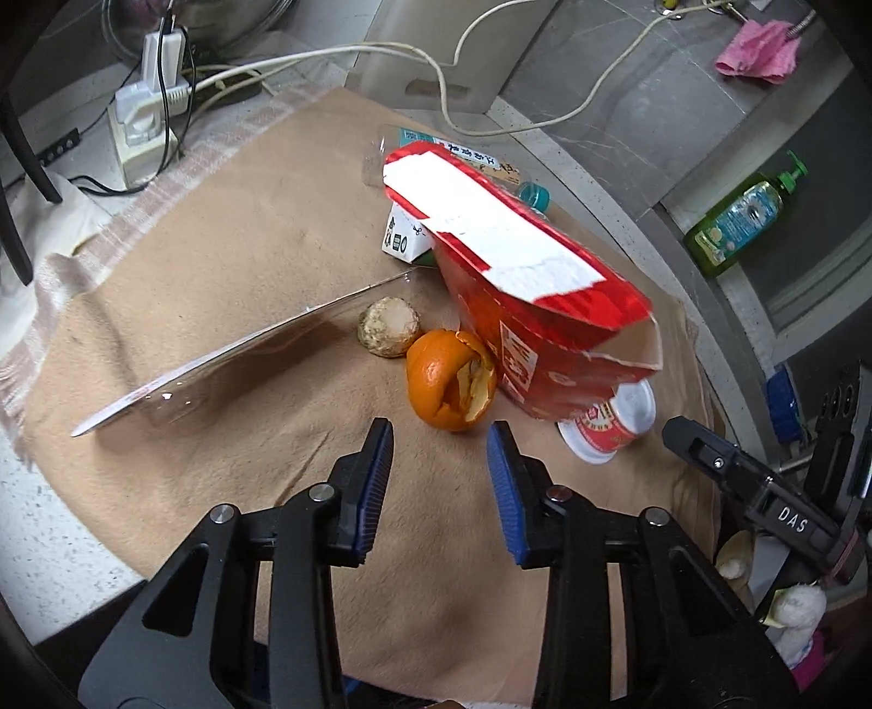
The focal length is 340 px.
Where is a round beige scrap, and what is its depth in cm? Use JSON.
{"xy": [388, 326], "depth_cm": 18.2}
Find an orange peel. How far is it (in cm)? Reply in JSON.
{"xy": [452, 379], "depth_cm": 15.6}
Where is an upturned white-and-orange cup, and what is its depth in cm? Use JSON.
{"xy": [610, 422], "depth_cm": 18.7}
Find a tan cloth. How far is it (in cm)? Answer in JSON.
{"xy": [229, 305], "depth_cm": 16.2}
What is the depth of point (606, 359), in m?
0.07
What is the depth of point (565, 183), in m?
0.48
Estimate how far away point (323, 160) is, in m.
0.25
